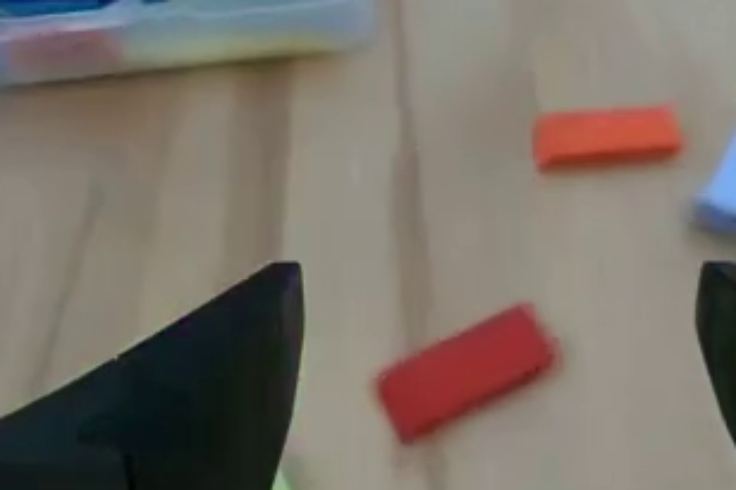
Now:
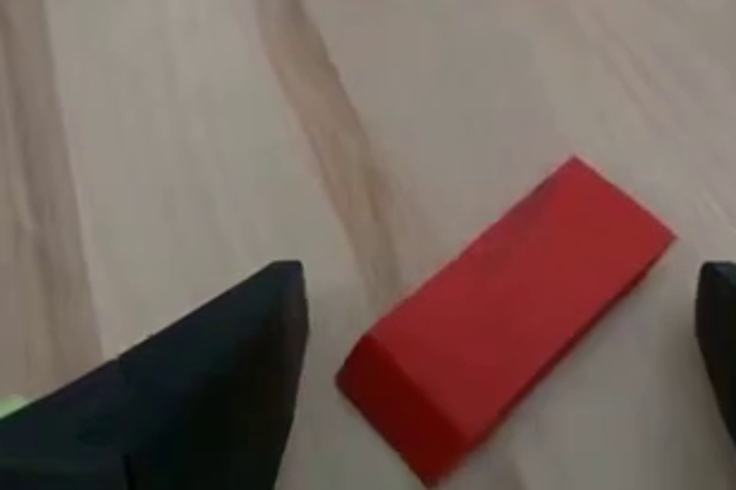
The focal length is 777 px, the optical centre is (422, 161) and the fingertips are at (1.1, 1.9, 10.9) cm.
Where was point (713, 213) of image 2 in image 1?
[599, 353]
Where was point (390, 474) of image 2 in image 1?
[384, 433]
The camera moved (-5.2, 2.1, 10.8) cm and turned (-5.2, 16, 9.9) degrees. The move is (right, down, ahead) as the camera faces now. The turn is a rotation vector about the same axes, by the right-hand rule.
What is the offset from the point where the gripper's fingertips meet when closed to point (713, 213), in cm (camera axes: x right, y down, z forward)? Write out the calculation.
Same point in image 1: (599, 353)
Lens distortion: small
Without the rotation = (599, 353) rotated by (5.2, -16, -9.9) degrees = (402, 262)
Disparity in x = 402 - 713 = -311 px
Pixels from centre = 402 - 422 = -20 px
Depth = (focal length * move right - pixels from centre * move ahead) / disparity = (777 * (-5.2) - (-20) * 10.8) / (-311) = (-4040.4 - (-216)) / (-311) = -3824.4 / (-311) = 12.3 cm
Right of the camera = (x - centre x) * depth / focal length = (713 - 422) * 12.3 / 777 = 4.6 cm
Down from the camera = (y - centre y) * depth / focal length = (213 - 161) * 12.3 / 777 = 0.8 cm
Offset = (right, down, depth) - fingertips = (4.6, 0.8, 12.3) - (1.1, 1.9, 10.9) = (3.5, -1.1, 1.4) cm
If I closed now, would that point be between the fingertips? no
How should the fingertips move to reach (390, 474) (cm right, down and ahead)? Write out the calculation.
Same point in image 1: (384, 433)
Lens distortion: small
Without the rotation = (384, 433) rotated by (5.2, -16, -9.9) degrees = (206, 388)
Disparity in x = 206 - 390 = -184 px
Pixels from centre = 206 - 422 = -216 px
Depth = (focal length * move right - pixels from centre * move ahead) / disparity = (777 * (-5.2) - (-216) * 10.8) / (-184) = (-4040.4 - (-2332.8)) / (-184) = -1707.6 / (-184) = 9.3 cm
Right of the camera = (x - centre x) * depth / focal length = (390 - 422) * 9.3 / 777 = -0.4 cm
Down from the camera = (y - centre y) * depth / focal length = (474 - 161) * 9.3 / 777 = 3.7 cm
Offset = (right, down, depth) - fingertips = (-0.4, 3.7, 9.3) - (1.1, 1.9, 10.9) = (-1.5, 1.8, -1.6) cm
If I closed now, would that point be between the fingertips? maybe
